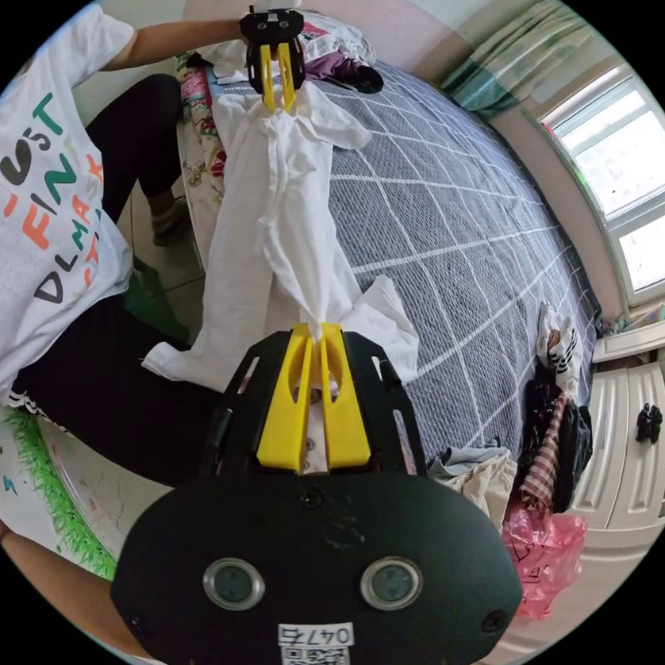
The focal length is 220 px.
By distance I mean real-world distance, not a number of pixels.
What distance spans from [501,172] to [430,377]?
129.7 centimetres

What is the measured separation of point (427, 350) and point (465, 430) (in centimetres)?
19.2

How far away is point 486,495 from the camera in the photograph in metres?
0.34

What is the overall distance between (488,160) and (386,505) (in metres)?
1.42

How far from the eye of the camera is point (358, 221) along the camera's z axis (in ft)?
1.21

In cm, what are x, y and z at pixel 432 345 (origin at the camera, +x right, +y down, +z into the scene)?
(18.0, 2.4, 38.1)

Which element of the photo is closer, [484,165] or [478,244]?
[478,244]

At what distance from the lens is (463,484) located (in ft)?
1.05

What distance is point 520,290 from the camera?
0.56 metres

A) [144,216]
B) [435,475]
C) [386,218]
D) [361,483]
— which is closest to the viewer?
[361,483]

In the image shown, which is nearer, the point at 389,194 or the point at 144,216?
the point at 389,194

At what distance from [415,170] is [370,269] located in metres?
0.38

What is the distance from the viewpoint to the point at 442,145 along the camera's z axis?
593 millimetres

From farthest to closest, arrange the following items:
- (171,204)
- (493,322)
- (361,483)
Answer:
1. (171,204)
2. (493,322)
3. (361,483)

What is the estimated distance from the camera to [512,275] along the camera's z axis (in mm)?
557

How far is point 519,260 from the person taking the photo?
0.61m

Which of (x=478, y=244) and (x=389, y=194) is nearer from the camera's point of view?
(x=389, y=194)

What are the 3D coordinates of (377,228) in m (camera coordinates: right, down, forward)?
(0.083, -0.190, 0.380)

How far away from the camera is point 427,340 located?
378 mm

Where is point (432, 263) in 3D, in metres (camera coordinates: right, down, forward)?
(0.207, -0.140, 0.419)

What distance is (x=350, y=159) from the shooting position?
1.284 feet

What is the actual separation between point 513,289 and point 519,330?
0.13 meters

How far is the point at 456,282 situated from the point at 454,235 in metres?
0.14
